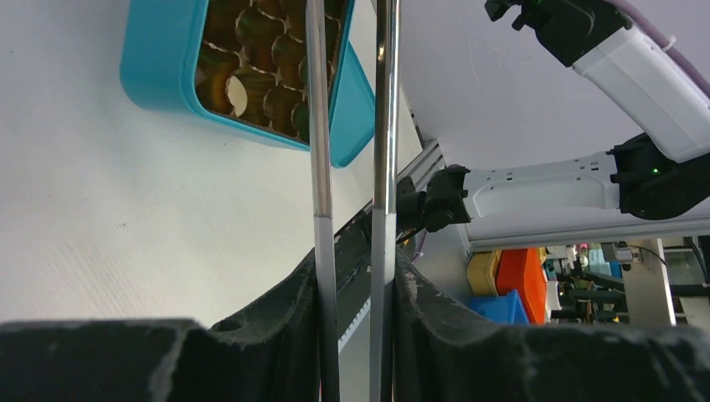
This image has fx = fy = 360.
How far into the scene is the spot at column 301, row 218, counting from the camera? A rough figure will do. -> 47 centimeters
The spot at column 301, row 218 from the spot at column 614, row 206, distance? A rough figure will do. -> 40 centimeters
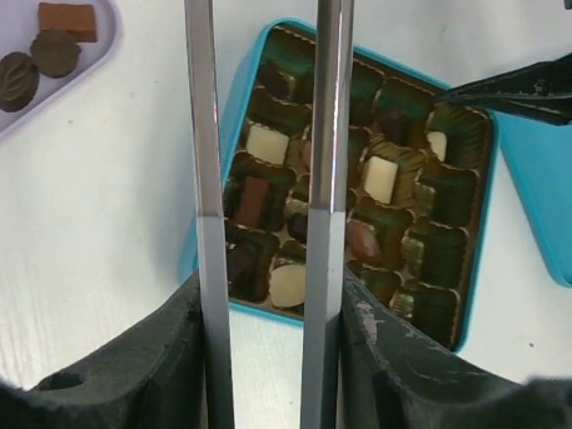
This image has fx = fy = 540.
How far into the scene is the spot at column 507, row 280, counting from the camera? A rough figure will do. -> 44 centimeters
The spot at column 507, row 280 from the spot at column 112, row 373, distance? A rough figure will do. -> 41 centimeters
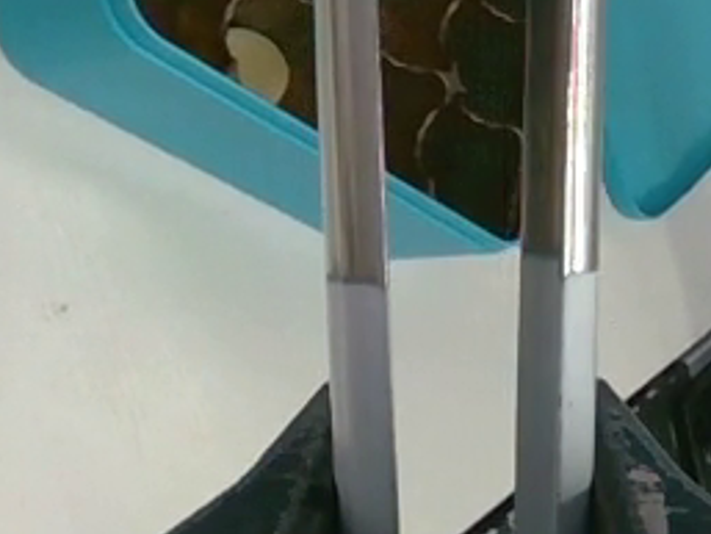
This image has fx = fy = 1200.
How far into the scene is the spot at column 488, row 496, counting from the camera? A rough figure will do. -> 48 centimeters
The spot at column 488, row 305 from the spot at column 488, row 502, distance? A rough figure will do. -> 8 centimeters
